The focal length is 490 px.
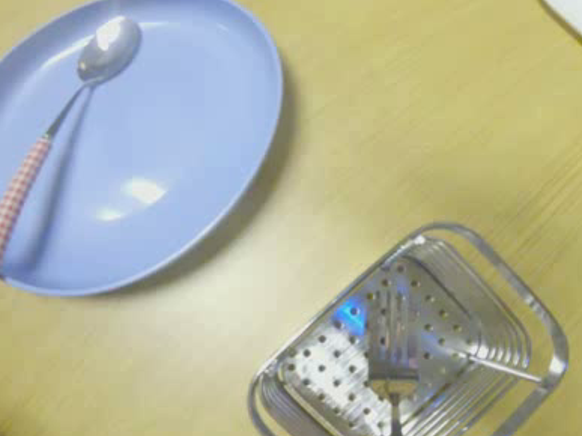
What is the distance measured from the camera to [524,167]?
270mm

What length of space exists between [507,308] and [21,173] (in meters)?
0.294

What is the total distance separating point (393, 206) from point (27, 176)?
21.6 cm

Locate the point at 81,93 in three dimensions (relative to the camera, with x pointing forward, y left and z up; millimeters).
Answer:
(298, 140, 101)

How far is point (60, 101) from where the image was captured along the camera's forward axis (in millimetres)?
299

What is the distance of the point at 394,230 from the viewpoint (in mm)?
268

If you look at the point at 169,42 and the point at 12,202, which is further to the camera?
the point at 169,42

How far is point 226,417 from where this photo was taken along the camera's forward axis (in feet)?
0.831

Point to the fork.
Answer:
[397,412]

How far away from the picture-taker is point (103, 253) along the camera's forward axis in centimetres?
27.0

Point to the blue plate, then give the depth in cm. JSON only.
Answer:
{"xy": [187, 145], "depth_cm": 28.3}

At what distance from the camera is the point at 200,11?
0.937 feet

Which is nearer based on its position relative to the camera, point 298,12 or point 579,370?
point 579,370

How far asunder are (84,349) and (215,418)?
3.70 inches

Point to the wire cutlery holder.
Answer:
(488, 277)

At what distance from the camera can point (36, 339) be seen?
0.907 feet

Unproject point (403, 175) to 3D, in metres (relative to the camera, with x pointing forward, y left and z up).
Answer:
(0.275, -0.062, 0.029)

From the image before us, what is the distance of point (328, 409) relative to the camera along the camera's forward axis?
9.33 inches

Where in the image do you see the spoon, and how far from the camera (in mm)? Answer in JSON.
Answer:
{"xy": [12, 208], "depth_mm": 254}

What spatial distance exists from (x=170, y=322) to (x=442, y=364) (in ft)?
0.504

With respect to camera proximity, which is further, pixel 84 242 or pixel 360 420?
pixel 84 242
